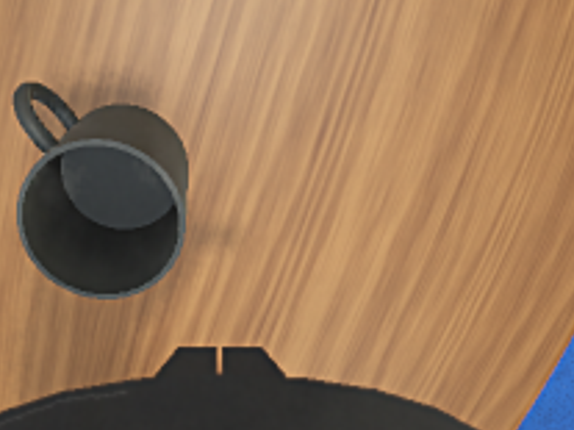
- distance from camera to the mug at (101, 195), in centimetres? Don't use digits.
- Thirty-five centimetres.
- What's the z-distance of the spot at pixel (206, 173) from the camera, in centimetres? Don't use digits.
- Thirty-six centimetres.
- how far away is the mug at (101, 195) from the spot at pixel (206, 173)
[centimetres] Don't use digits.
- Seven centimetres.
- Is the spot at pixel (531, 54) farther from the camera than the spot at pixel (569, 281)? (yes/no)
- No.
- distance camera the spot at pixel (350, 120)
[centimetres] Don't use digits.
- Thirty-six centimetres.
